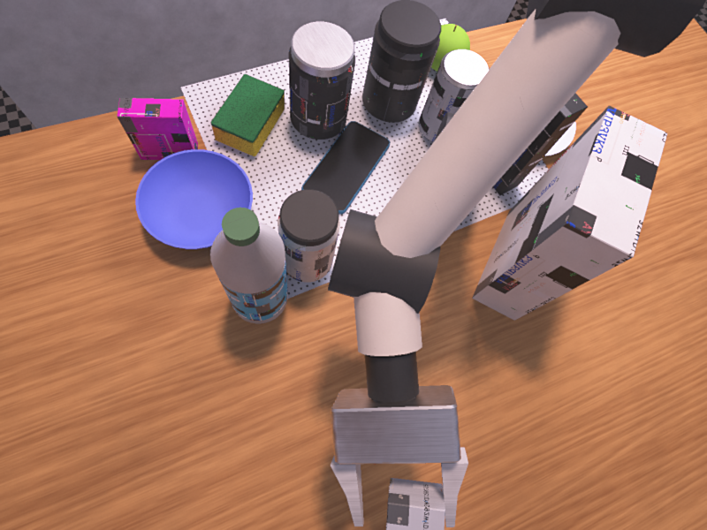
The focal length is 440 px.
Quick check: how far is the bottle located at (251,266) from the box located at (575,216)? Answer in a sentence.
The real-world distance between the bottle located at (251,266) and the box located at (575,216) is approximately 28.7cm.

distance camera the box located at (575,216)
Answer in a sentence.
In this image, the depth of the box located at (575,216) is roughly 38.5cm.

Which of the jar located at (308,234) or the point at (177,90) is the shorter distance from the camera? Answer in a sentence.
Of the two, the jar located at (308,234) and the point at (177,90), the one nearest the camera is the jar located at (308,234).

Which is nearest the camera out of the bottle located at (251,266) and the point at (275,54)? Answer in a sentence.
Out of the bottle located at (251,266) and the point at (275,54), closest to the camera is the bottle located at (251,266).

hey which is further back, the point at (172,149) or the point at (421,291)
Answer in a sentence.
In this photo, of the point at (172,149) and the point at (421,291), the more distant one is the point at (172,149).

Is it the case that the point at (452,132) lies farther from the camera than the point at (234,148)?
No.

